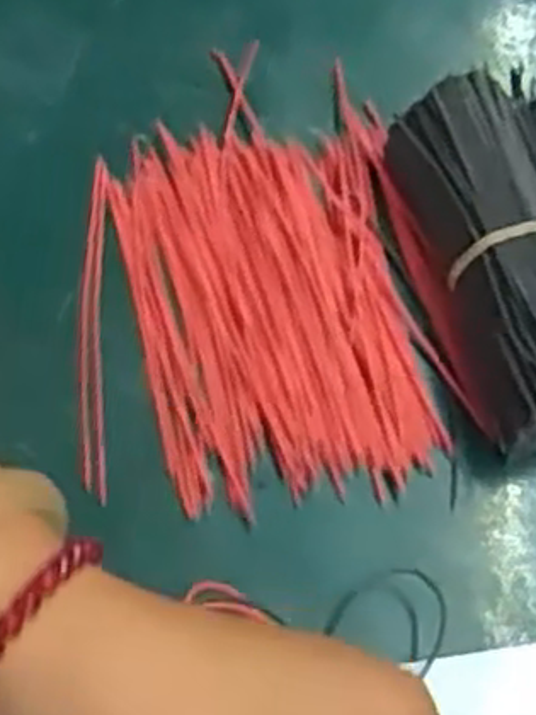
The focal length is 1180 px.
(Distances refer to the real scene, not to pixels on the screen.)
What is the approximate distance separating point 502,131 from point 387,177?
0.128 ft

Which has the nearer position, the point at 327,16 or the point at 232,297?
the point at 232,297

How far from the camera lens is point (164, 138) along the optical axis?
40.2cm

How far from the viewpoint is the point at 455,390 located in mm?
378

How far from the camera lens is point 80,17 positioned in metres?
0.418

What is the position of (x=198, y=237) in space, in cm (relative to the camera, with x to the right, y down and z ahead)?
(-2.3, -3.8, 38.7)

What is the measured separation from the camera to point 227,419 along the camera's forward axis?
0.360 m

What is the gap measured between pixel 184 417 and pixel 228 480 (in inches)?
0.94

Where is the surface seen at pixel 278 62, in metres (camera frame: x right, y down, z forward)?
(0.003, -0.102, 0.426)

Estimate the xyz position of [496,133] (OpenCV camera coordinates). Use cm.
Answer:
(7.0, -6.9, 38.5)

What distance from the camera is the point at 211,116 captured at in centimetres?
41.4

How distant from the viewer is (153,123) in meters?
0.404

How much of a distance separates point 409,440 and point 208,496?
0.065 metres

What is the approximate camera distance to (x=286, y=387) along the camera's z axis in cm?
36.7

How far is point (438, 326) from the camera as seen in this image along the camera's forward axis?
15.22 inches

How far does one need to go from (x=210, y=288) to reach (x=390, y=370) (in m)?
0.063

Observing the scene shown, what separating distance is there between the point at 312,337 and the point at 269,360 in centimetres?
1.6

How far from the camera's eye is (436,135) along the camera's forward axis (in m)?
0.381

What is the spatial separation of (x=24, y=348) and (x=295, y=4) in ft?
0.540
